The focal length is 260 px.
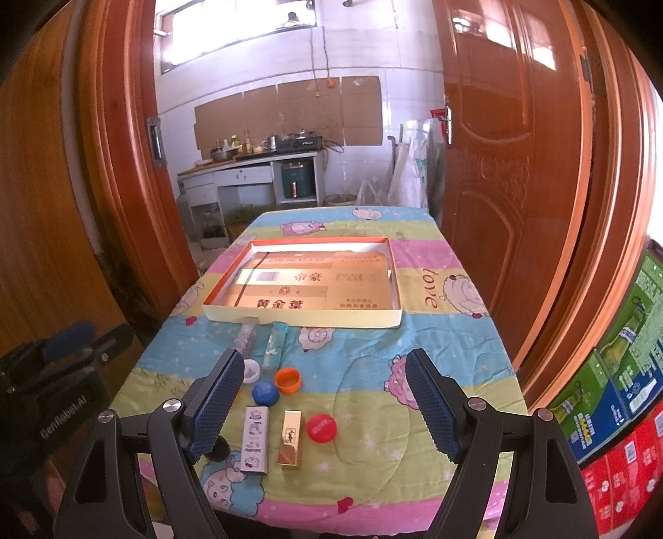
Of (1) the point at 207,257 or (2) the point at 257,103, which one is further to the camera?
(2) the point at 257,103

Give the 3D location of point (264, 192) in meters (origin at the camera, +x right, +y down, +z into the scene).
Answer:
(-0.541, -0.800, 2.092)

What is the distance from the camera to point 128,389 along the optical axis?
26.1 centimetres

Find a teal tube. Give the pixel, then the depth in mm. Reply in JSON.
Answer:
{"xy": [274, 345], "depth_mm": 322}

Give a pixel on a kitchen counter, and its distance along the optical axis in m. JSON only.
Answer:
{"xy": [249, 166], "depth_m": 1.707}

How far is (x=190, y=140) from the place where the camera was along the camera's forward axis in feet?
6.712

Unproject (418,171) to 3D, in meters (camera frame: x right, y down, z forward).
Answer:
(0.563, -0.692, 1.398)

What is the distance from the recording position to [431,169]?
1567 mm

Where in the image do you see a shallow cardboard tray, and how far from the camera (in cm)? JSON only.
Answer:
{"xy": [305, 321], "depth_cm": 35.2}

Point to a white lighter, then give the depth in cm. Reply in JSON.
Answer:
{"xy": [255, 440], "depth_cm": 21.1}

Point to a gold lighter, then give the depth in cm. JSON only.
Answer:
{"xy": [291, 438], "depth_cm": 20.9}

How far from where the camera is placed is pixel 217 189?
72.30 inches

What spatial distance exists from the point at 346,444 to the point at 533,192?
2.198 ft

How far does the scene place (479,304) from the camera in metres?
0.363

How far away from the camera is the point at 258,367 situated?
11.48 inches

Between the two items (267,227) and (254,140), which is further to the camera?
(254,140)

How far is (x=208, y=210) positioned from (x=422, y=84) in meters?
2.189

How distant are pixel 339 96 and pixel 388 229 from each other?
184.6 cm

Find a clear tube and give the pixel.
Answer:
(245, 335)

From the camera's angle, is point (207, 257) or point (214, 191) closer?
point (207, 257)

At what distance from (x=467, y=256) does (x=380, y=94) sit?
169.2 cm

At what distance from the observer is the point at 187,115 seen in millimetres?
1893

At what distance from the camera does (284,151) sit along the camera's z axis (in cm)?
164.3
